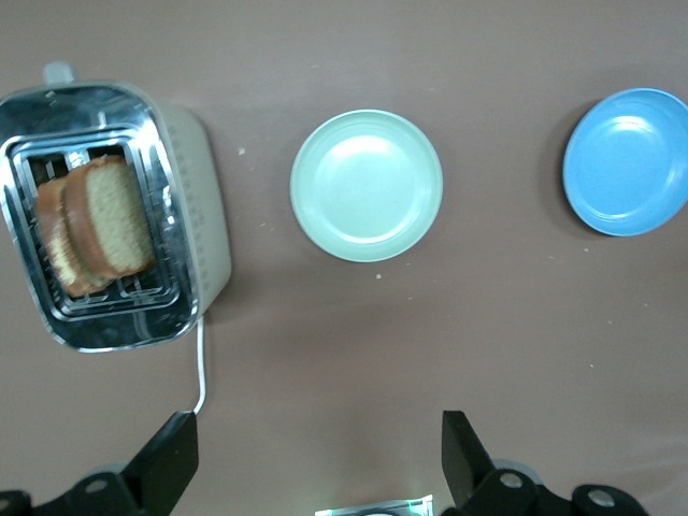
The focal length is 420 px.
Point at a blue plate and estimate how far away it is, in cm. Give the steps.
Location: (627, 153)
Opposite edges: (625, 90), (625, 235)
Apparent size = 235 - 90 = 145 px
Actual size ≈ 19.7 cm
Depth = focal length × actual size / apparent size = 420 × 19.7 / 145 = 57.1 cm
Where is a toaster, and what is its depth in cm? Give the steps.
Location: (60, 124)
Opposite edges: (86, 81), (141, 345)
Apparent size = √((141 - 86)² + (345 - 81)²) = 270 px
Actual size ≈ 24.4 cm
Depth = focal length × actual size / apparent size = 420 × 24.4 / 270 = 38.0 cm
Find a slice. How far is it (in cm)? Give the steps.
Location: (103, 209)
Opposite edges: (92, 160), (119, 276)
Apparent size = √((119 - 92)² + (276 - 160)²) = 119 px
Actual size ≈ 10.2 cm
Depth = focal length × actual size / apparent size = 420 × 10.2 / 119 = 36.0 cm
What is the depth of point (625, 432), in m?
0.692
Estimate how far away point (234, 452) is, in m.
0.647
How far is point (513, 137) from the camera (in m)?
0.570
